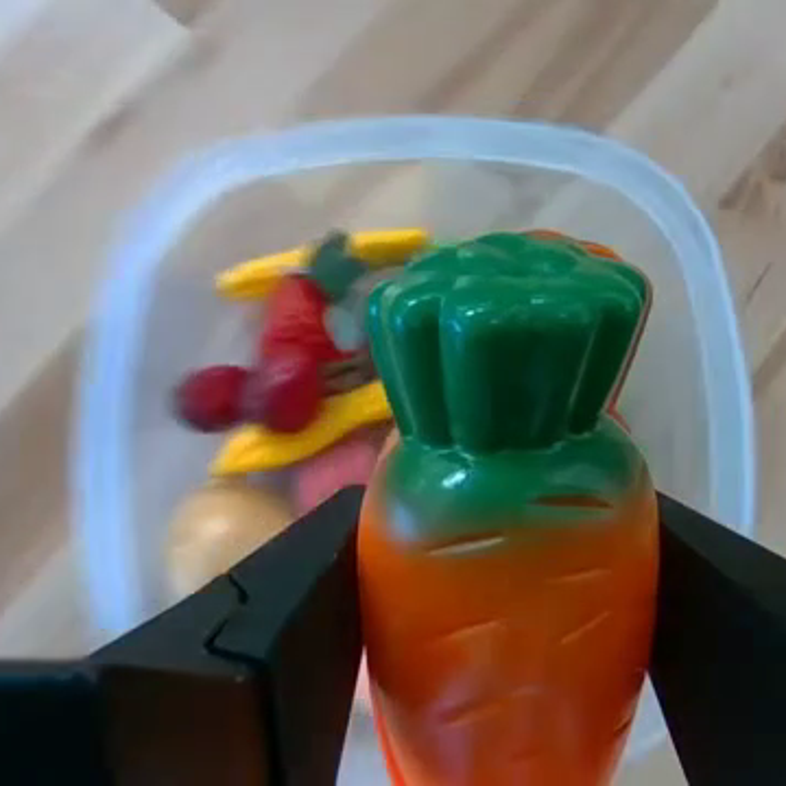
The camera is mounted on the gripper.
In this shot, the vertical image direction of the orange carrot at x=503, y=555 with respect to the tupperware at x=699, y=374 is down.
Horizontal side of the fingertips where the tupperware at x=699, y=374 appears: right
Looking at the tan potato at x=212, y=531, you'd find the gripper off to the right in this shot.
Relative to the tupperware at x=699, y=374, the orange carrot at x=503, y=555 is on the left in the image.
